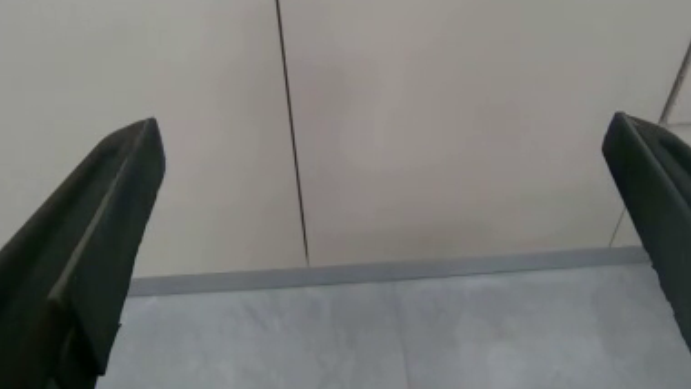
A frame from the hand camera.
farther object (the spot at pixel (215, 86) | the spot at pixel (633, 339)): spot at pixel (633, 339)
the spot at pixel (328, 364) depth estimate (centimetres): 78.2
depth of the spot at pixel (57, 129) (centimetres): 57.3
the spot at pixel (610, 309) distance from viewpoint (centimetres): 83.1
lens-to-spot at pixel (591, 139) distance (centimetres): 64.7
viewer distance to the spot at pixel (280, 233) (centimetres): 70.7
